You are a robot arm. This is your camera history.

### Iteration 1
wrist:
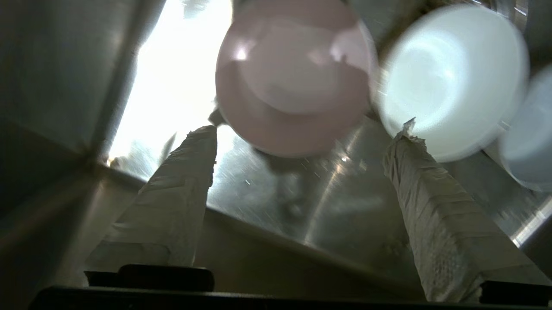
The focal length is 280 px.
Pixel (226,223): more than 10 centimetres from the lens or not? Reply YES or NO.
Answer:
YES.
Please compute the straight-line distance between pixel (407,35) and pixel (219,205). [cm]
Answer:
About 25 centimetres.

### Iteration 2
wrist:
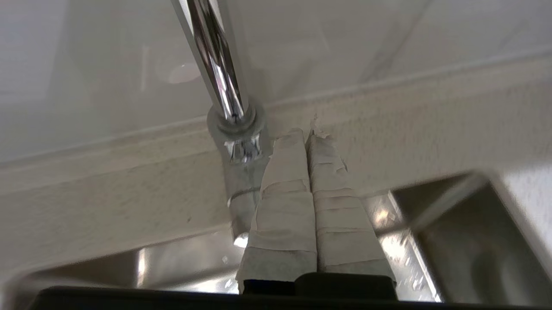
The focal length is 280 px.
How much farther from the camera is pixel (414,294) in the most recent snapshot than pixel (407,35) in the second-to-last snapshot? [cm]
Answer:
19 centimetres.
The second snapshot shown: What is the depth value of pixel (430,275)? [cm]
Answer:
About 45 centimetres.
